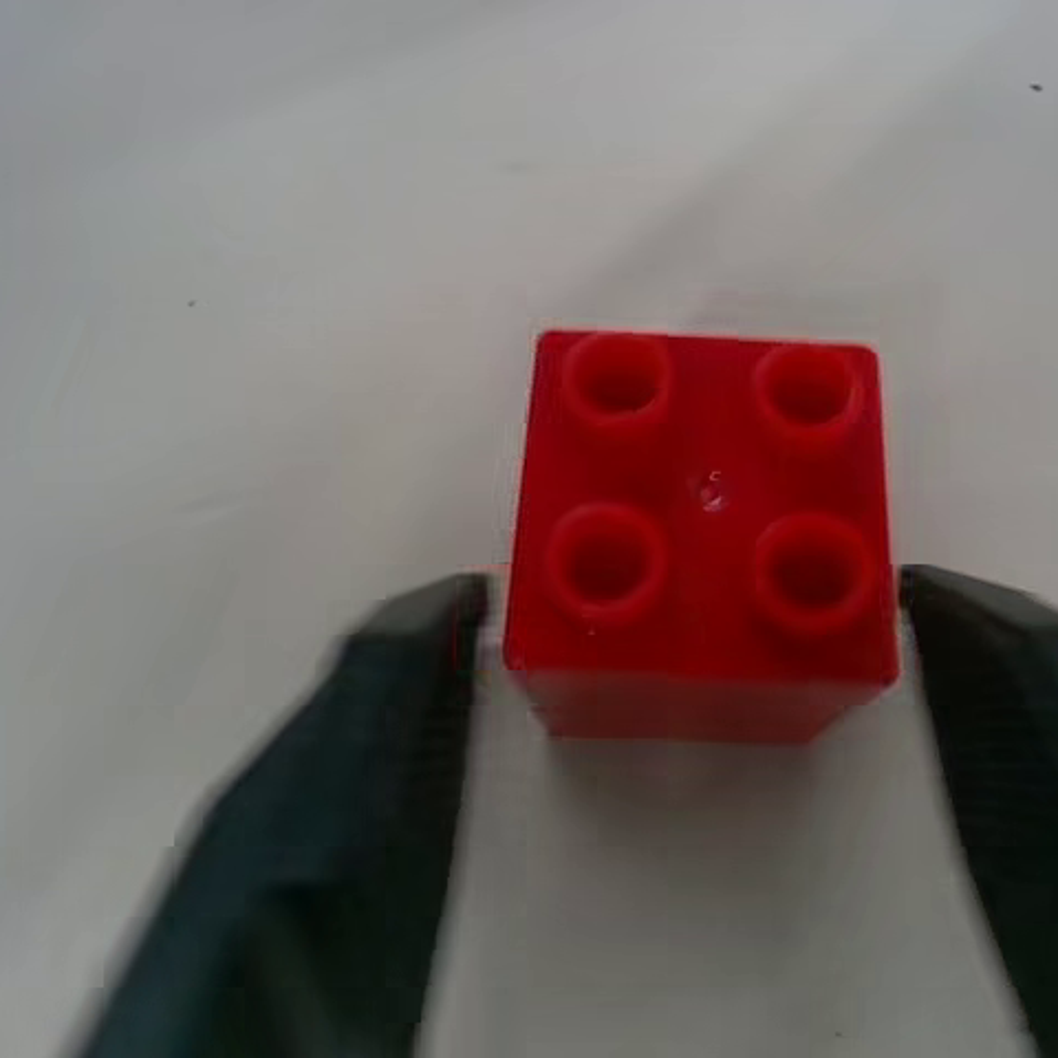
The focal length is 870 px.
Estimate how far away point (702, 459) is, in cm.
8.4
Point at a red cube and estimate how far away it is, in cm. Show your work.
Position in the image: (699, 532)
Edge pixels: (513, 531), (890, 545)
Apparent span = √((890 − 513)² + (545 − 531)²) = 377 px
True span ≈ 3.6 cm
Depth = focal length × true span / apparent span = 870 × 3.6 / 377 = 8.3 cm
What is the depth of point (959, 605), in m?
0.09
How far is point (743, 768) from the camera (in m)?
0.10
